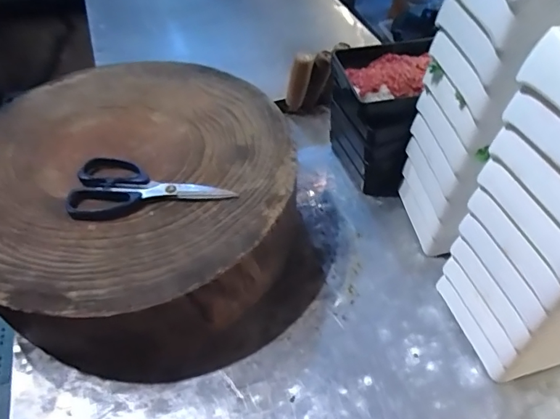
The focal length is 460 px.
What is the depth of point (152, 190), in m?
0.52
